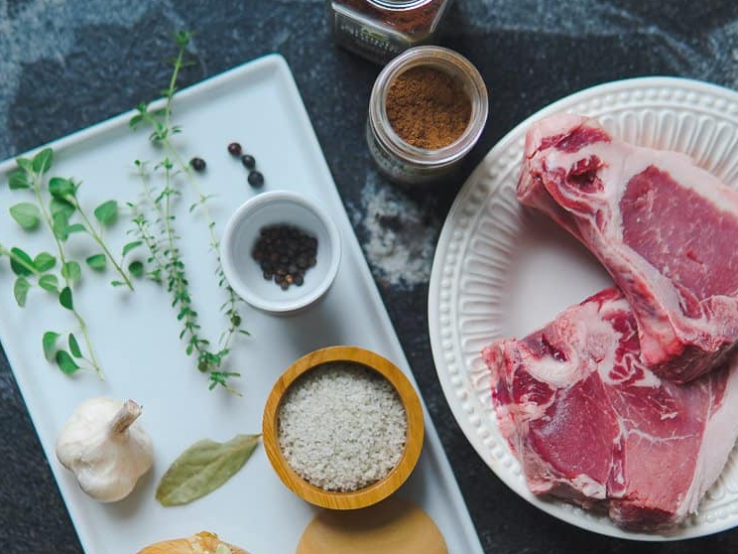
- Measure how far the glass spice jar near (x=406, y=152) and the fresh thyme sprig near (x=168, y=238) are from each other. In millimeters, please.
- Roughly 141 mm in a straight line.
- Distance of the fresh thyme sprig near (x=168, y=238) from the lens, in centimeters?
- Looks like 58 cm.
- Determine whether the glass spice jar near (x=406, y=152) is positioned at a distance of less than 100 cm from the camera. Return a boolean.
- True
